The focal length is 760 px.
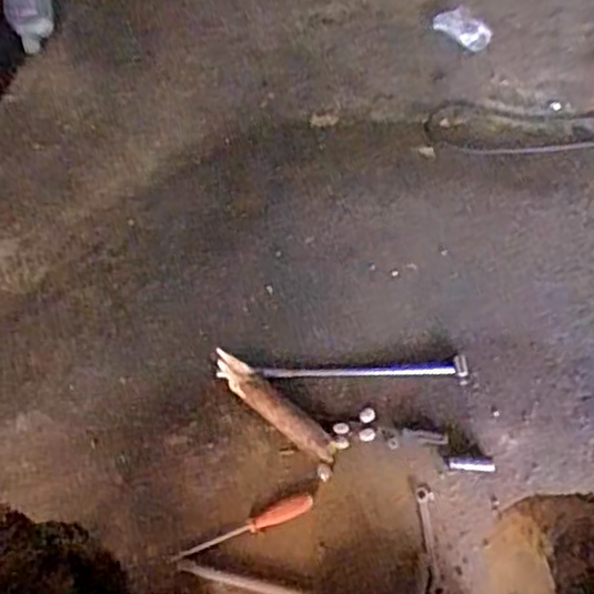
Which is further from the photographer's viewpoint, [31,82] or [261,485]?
[31,82]

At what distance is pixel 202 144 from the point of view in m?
2.06

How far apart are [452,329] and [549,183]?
0.48 meters

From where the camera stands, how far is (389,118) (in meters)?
2.21

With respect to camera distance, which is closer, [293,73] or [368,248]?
[368,248]

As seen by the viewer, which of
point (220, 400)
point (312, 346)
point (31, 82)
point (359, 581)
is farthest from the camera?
point (31, 82)

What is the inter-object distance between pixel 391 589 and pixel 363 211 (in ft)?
2.67

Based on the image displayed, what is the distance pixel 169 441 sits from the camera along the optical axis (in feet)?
4.96

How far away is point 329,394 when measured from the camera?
4.945 ft

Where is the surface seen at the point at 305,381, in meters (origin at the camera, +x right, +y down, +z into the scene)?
(0.018, 0.168, 1.516)

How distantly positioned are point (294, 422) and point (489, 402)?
0.40m

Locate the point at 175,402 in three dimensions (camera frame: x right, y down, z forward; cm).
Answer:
(-24.5, 21.3, 153.6)

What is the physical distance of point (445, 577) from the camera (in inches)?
53.68

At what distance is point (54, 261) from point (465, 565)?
42.60 inches

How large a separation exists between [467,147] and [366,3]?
516mm

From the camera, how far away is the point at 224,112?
2.11 m

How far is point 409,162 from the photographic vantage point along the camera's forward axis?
1.91m

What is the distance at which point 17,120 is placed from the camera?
74.65 inches

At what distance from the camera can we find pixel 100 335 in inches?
62.80

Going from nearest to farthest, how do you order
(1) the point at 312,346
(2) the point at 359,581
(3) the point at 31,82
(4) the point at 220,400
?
(2) the point at 359,581, (4) the point at 220,400, (1) the point at 312,346, (3) the point at 31,82

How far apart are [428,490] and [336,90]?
3.644ft

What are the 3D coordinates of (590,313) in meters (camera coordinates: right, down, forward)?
(0.639, 0.036, 1.657)

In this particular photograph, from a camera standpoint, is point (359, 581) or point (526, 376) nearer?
point (359, 581)
